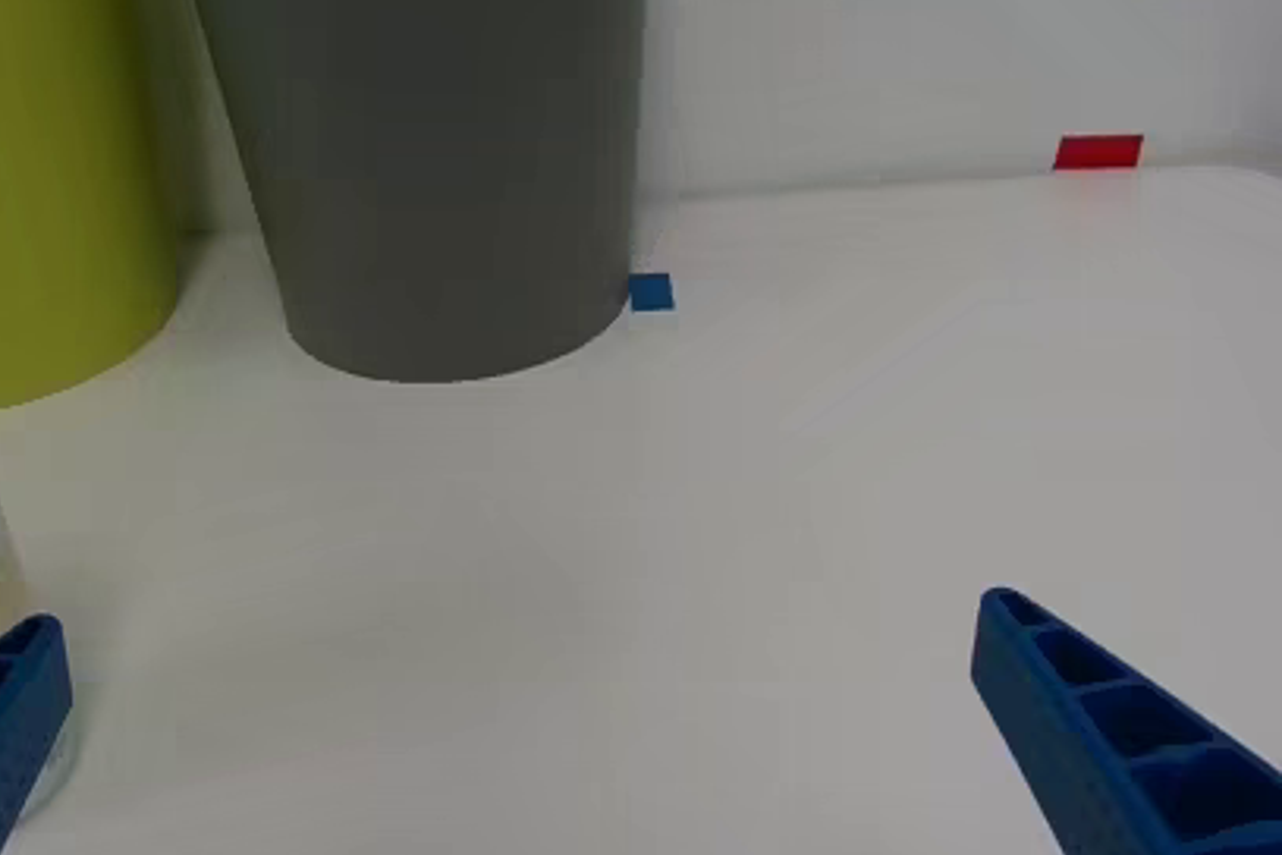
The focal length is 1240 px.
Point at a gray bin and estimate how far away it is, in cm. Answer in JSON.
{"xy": [425, 45], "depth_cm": 43.1}
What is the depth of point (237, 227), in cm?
66.5
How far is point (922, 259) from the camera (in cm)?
57.7
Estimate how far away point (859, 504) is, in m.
0.411
